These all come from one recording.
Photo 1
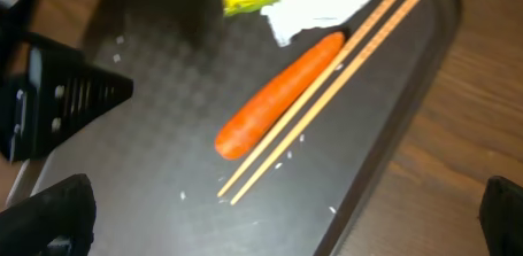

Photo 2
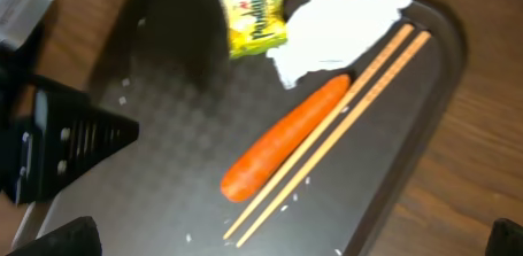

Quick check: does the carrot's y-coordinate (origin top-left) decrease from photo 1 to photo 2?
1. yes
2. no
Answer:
2.
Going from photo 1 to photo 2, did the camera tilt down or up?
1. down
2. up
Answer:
2.
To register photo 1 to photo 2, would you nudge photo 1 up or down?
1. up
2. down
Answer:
2.
